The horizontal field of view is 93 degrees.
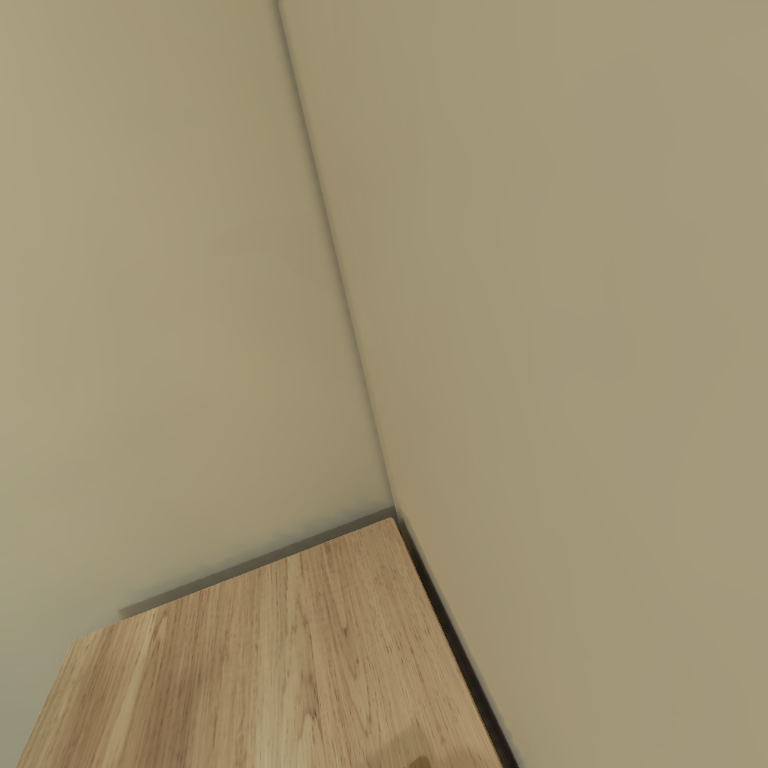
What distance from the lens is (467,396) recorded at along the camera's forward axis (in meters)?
0.24

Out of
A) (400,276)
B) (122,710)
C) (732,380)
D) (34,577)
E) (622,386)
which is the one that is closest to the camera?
(732,380)

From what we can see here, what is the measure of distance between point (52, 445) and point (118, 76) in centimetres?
51.7

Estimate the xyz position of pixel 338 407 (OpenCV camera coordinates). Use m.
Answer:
(-0.086, 0.045, 0.680)

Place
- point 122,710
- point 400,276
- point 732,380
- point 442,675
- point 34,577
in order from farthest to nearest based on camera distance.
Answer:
1. point 34,577
2. point 122,710
3. point 442,675
4. point 400,276
5. point 732,380

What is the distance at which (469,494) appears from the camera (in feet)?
0.97

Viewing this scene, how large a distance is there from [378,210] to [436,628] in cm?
56.8

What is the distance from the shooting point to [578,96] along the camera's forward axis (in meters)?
0.10

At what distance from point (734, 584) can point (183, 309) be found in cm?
61.3

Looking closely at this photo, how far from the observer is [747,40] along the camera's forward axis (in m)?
0.07

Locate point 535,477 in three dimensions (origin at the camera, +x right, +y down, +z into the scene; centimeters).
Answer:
(7.9, 4.8, 18.6)

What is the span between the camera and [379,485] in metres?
0.79

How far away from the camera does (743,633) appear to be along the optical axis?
0.10m

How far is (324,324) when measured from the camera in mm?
608

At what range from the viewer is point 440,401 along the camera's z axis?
29.5 centimetres

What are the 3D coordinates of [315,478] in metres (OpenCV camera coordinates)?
(-0.139, 0.192, 0.730)

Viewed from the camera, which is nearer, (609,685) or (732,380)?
(732,380)

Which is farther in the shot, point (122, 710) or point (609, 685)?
point (122, 710)

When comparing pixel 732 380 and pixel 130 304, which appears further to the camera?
pixel 130 304

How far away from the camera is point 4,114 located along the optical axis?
40.4 cm

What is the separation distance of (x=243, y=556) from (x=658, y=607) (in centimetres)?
79.1

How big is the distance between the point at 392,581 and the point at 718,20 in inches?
26.84

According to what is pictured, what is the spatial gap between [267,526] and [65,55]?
29.63 inches
